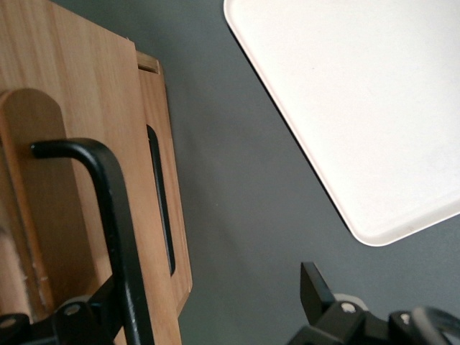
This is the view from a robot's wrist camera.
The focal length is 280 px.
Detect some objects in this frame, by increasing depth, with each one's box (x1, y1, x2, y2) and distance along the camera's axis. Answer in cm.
1. wooden cabinet: [0, 0, 192, 344]; 14.9 cm
2. white tray: [224, 0, 460, 246]; 33.4 cm

